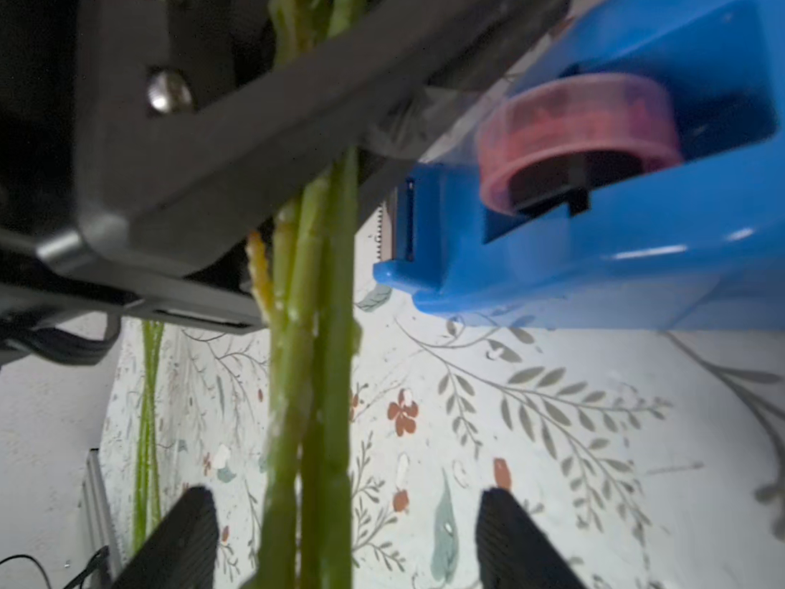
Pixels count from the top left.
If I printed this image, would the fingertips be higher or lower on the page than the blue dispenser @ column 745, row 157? In the image, the fingertips appear lower than the blue dispenser @ column 745, row 157.
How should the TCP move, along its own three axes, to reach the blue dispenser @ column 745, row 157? Move the gripper 6 cm to the right, 7 cm up and 1 cm forward.
